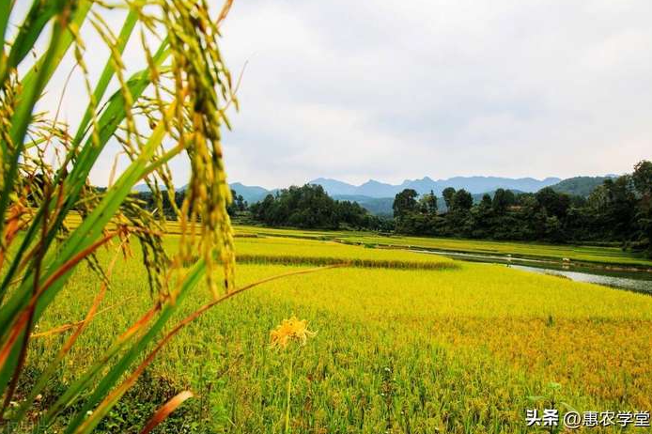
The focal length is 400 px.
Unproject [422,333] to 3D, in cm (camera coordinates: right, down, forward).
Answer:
(152, 185, 630)

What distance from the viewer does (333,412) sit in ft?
11.0

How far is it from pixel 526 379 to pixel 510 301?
5.77m

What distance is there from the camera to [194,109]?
1.47 ft

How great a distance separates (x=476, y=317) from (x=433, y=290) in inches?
109

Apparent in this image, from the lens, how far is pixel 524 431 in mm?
3364

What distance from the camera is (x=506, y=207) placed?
69123 mm

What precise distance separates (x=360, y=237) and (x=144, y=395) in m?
48.2

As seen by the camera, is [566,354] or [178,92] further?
[566,354]

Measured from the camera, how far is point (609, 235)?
57.0 metres

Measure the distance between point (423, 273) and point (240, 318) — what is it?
9.82 meters

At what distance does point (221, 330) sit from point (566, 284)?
40.3 ft

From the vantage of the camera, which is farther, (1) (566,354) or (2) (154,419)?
(1) (566,354)

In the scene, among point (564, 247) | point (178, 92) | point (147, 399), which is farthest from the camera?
point (564, 247)

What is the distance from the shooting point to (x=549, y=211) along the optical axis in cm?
6732

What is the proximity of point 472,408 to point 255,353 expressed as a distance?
7.72ft

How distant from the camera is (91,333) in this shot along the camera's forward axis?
16.5 feet

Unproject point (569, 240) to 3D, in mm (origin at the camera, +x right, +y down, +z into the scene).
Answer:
(36186, 3423, 59210)

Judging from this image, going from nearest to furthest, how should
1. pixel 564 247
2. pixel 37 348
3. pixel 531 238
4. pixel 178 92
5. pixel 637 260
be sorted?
1. pixel 178 92
2. pixel 37 348
3. pixel 637 260
4. pixel 564 247
5. pixel 531 238

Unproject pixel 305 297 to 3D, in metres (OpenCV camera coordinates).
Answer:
(-0.46, 1.82, 9.02)

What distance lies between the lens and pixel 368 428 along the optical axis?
10.0ft

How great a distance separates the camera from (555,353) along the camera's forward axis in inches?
232

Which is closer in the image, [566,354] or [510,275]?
[566,354]
